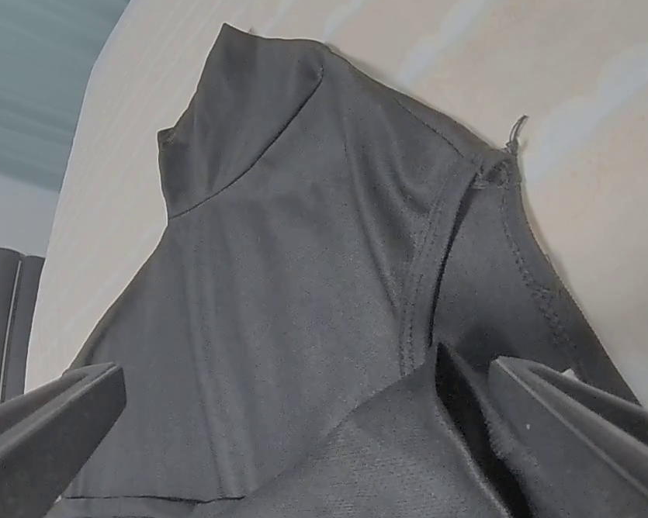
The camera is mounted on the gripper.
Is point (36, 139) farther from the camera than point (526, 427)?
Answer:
Yes
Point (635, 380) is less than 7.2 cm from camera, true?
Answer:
No
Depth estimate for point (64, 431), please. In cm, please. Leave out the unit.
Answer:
7.0
